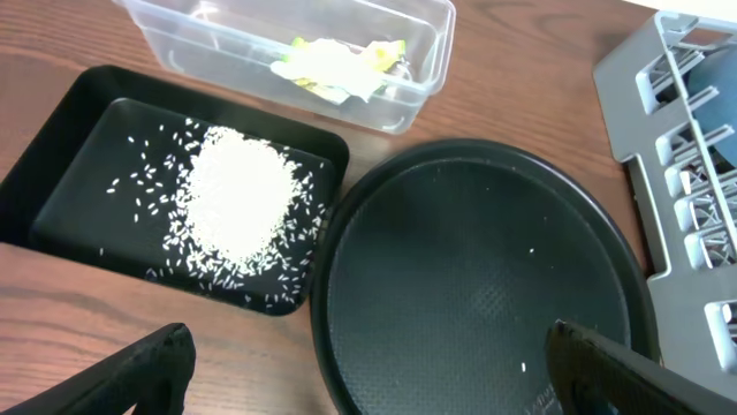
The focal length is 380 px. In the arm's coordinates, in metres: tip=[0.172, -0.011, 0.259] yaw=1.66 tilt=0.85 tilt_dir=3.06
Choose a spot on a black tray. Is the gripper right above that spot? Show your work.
Black tray: pixel (65, 219)
Going straight down, the gripper lands at: (315, 352)
Offset right in the image ~ -0.239 m
Offset up in the image ~ 0.111 m
Image right, in the arm's axes = (cos(yaw), sin(yaw)) = (cos(1.66), sin(1.66)) = (-0.089, 0.996)
Image up, in the arm's axes = (-sin(yaw), cos(yaw)) = (-0.996, -0.089)
Move = offset right * image right + offset up * image up = -0.239 * (-0.089, 0.996) + 0.111 * (-0.996, -0.089) = (-0.089, -0.248) m
Target = tip + move = (0.172, -0.011) + (-0.089, -0.248) = (0.083, -0.259) m
Distance to move = sqrt((-0.089)**2 + (-0.248)**2) = 0.263 m
Lined up (within 0.02 m)? 0.263 >= 0.02, so no
